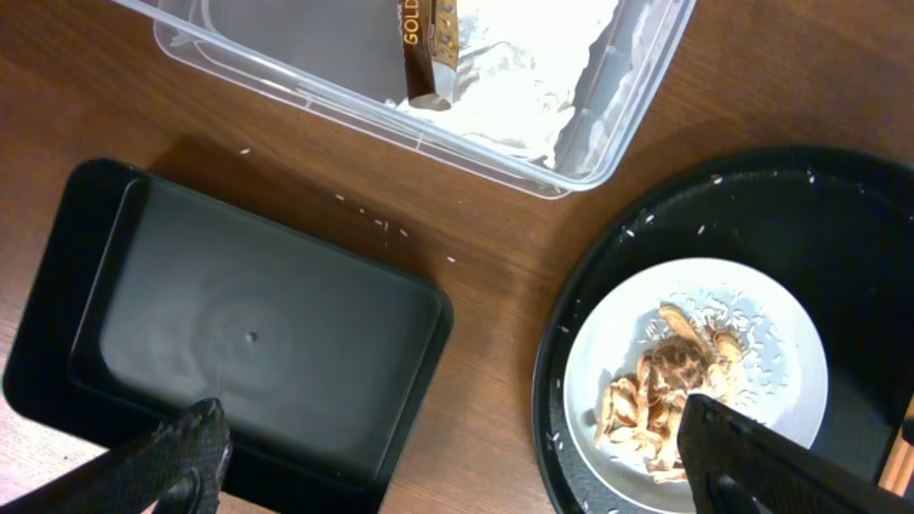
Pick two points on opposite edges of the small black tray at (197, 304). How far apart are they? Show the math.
Physical size ≈ 27.7 cm
Opposite edges: (38, 276), (412, 420)
Apparent size = √((412 - 38)² + (420 - 276)²) = 401 px
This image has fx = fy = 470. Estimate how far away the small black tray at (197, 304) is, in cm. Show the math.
Distance from the camera = focal length · physical size / apparent size = 470 · 27.7 / 401 = 32.5 cm
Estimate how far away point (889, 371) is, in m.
0.345
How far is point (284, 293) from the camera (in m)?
0.346
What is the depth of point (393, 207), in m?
0.345
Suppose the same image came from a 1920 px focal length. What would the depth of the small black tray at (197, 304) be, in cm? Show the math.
Distance from the camera = focal length · physical size / apparent size = 1920 · 27.7 / 401 = 132.6 cm
